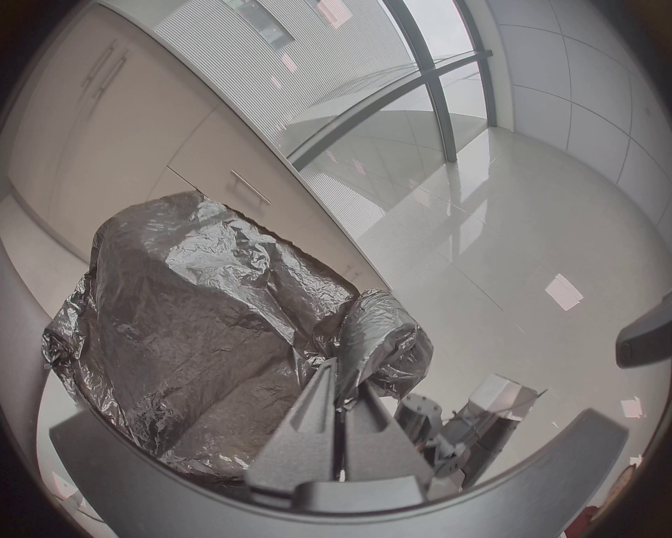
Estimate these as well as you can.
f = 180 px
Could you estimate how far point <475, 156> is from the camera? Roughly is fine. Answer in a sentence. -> Seen from the camera, point <475, 156> lies at a depth of 125 cm.
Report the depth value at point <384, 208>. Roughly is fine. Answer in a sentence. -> The distance from the camera to point <384, 208> comes out to 145 cm.
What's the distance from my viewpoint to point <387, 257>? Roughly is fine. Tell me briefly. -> Point <387, 257> is at a depth of 132 cm.
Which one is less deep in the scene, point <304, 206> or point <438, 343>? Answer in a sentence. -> Comparing point <304, 206> with point <438, 343>, the nearer to the camera is point <304, 206>.
